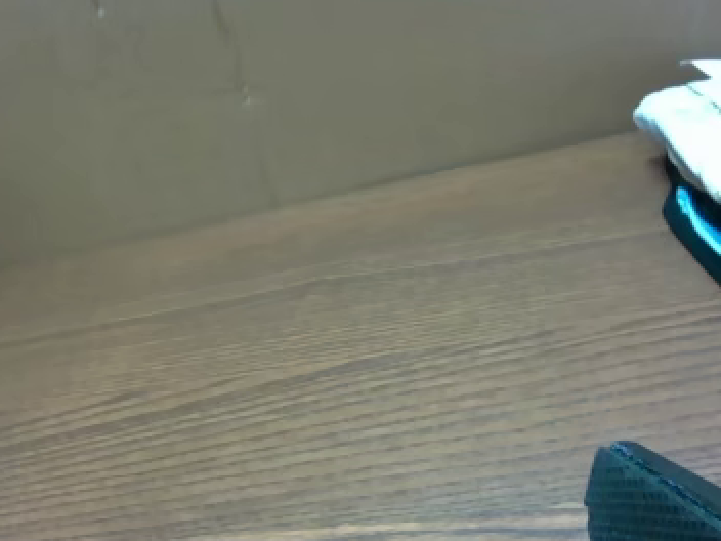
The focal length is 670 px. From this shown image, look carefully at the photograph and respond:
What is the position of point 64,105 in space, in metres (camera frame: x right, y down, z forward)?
(-0.275, -0.153, 0.581)

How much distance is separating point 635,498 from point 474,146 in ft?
1.79

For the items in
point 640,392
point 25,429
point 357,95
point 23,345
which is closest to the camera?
point 640,392

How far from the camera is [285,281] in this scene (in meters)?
0.52

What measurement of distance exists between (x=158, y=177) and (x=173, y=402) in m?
0.28

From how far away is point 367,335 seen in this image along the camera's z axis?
17.24 inches

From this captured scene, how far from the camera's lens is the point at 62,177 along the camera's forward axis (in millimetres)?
622

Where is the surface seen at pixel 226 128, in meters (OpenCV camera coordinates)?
(-0.124, -0.131, 0.596)

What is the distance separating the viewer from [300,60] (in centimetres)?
56.4

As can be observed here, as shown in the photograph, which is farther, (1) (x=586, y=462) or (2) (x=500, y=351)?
(2) (x=500, y=351)

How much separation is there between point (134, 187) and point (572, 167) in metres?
0.40

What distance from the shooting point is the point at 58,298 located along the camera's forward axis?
584 mm

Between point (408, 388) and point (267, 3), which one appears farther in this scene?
point (267, 3)

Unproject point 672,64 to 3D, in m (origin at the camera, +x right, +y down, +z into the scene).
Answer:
(0.258, -0.172, 0.578)

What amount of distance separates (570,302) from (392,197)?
0.22m

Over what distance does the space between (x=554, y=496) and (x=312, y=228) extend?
1.100 feet

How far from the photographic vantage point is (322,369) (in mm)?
416

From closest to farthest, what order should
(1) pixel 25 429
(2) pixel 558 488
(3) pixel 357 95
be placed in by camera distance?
(2) pixel 558 488 < (1) pixel 25 429 < (3) pixel 357 95

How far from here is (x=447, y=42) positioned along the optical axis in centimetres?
56.0

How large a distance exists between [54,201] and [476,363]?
0.46 meters

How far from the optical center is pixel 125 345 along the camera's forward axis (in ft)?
1.60

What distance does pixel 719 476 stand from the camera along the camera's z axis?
0.30m

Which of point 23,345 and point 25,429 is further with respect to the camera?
point 23,345
